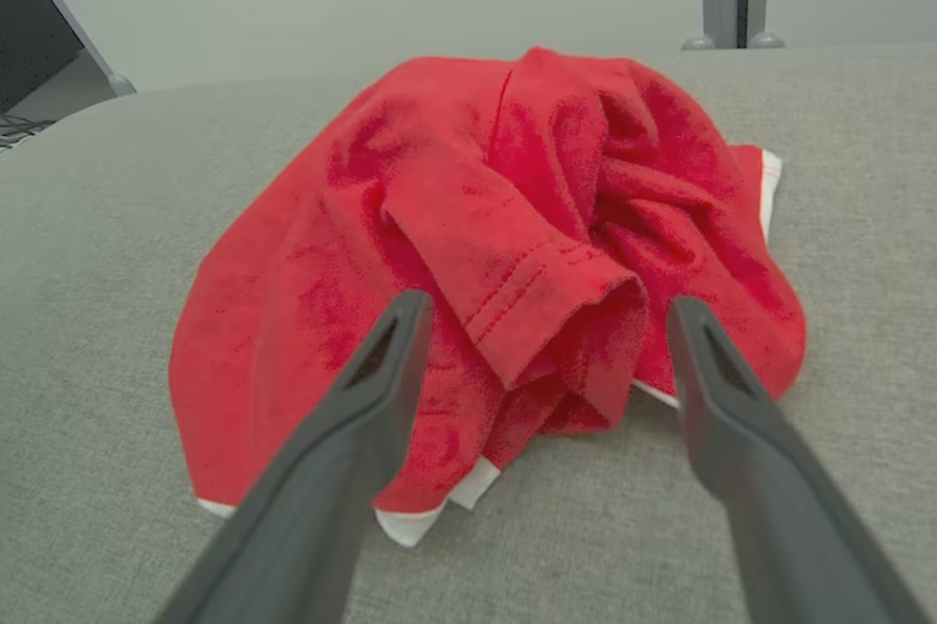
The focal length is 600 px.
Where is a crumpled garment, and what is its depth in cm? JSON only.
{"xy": [498, 209], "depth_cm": 14.4}
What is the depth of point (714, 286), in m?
0.166
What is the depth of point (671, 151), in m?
0.191
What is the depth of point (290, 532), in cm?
6.4
